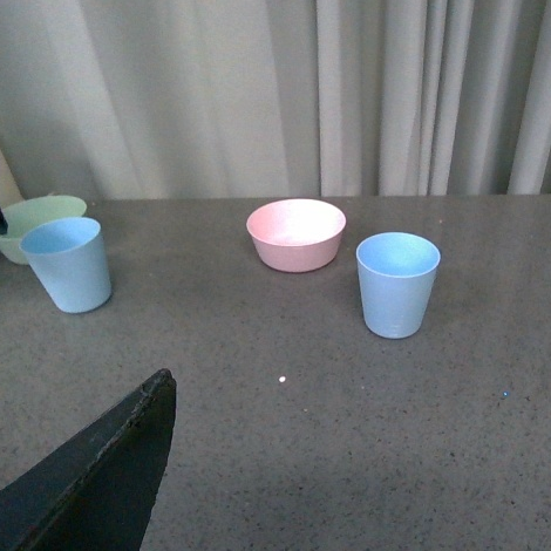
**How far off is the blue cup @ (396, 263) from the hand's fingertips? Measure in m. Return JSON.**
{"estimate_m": 0.379}

